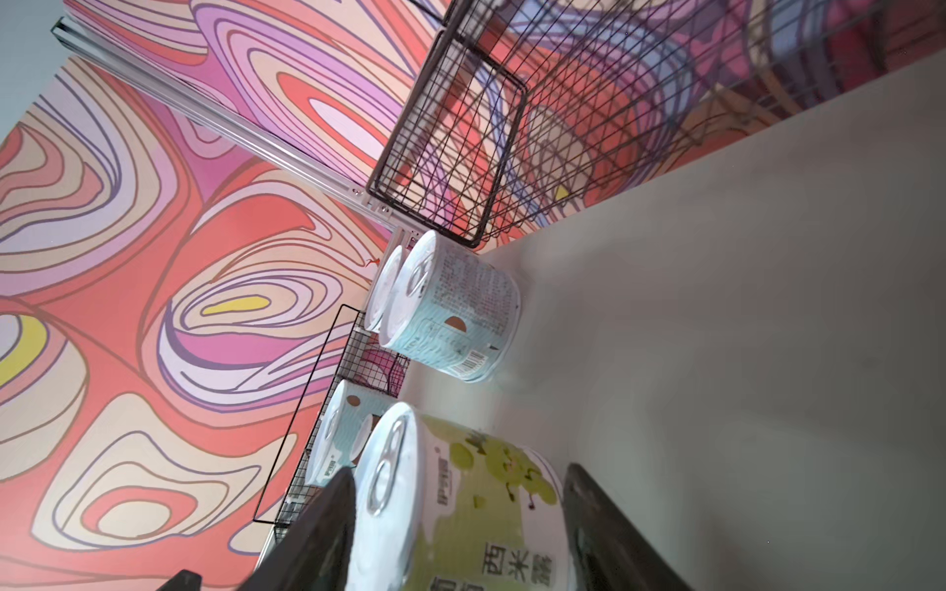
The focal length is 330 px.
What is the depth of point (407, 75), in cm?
38.3
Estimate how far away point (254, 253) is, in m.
0.593
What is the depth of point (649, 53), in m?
0.272
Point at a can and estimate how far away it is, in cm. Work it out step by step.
Position in the image: (455, 302)
Edges: (428, 365), (478, 256)
Apparent size = √((478 − 428)² + (365 − 256)²) = 120 px
Actual size ≈ 6.9 cm
Distance from the camera = focal length × actual size ÷ apparent size = 330 × 6.9 ÷ 120 = 19.0 cm
